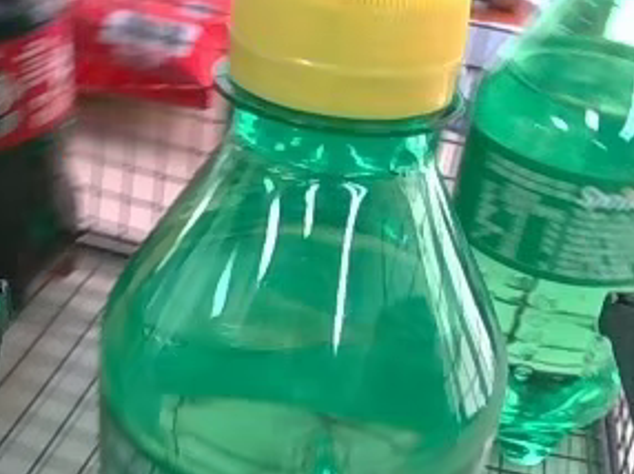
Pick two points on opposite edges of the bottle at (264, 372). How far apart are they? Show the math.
Real size ≈ 5.8 cm
Endpoints: (103, 372), (504, 372)
Size in pixels = 504 - 103 = 401 px
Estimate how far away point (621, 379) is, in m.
0.097
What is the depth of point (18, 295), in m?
0.303
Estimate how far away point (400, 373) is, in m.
0.116
